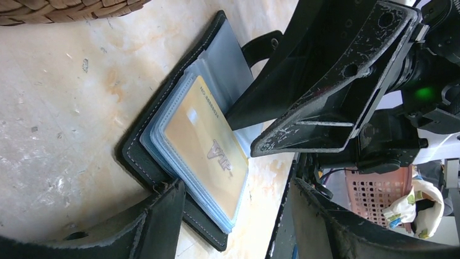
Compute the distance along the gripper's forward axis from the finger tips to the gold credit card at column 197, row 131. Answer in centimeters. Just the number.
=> 3.0
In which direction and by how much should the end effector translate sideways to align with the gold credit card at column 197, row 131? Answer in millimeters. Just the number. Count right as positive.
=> -23
